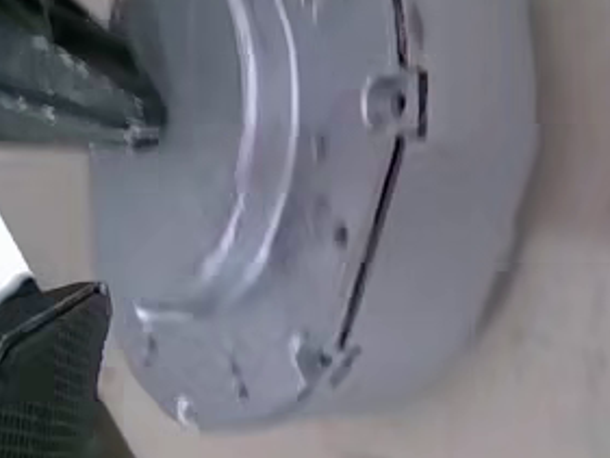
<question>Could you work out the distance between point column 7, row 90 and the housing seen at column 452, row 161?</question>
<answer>roughly 7.4 cm</answer>
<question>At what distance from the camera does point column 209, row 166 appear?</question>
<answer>roughly 12.1 cm</answer>
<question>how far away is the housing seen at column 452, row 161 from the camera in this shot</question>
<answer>roughly 10.6 cm</answer>
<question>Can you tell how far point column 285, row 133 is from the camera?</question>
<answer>roughly 11.0 cm</answer>
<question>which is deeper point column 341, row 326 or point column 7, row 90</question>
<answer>point column 7, row 90</answer>
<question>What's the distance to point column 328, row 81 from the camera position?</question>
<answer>roughly 10.7 cm</answer>
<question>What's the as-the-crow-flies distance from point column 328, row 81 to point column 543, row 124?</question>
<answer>roughly 3.5 cm</answer>
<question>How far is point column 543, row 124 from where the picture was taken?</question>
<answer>roughly 12.2 cm</answer>
